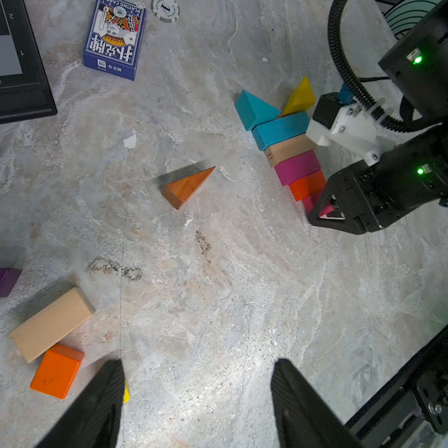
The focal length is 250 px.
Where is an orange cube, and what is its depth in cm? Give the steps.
Pixel: (52, 381)
Edges: (41, 363), (74, 378)
Apparent span = √((74 − 41)² + (378 − 363)²) = 36 px
True span ≈ 2.9 cm
Depth = focal length × true span ÷ apparent span = 250 × 2.9 ÷ 36 = 20.1 cm
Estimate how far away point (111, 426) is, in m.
0.08
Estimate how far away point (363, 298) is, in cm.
33.8
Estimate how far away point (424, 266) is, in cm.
38.0
